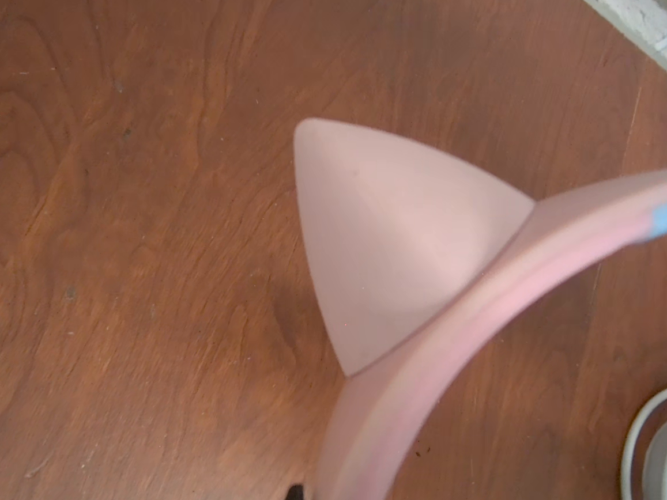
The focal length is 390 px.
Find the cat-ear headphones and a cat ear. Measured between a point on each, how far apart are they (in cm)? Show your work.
Cat-ear headphones: pixel (434, 249), depth ≈ 6.5 cm
Cat ear: pixel (411, 218), depth ≈ 6.7 cm
Difference in the image plane ≈ 0.6 cm
Depth difference = 6.7 - 6.5 = 0.2 cm
Distance = √(difference in the image plane² + depth difference²) = √(0.6² + 0.2²) = 0.6 cm
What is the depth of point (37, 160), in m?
0.215
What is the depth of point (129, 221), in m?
0.227
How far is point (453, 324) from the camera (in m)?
0.063
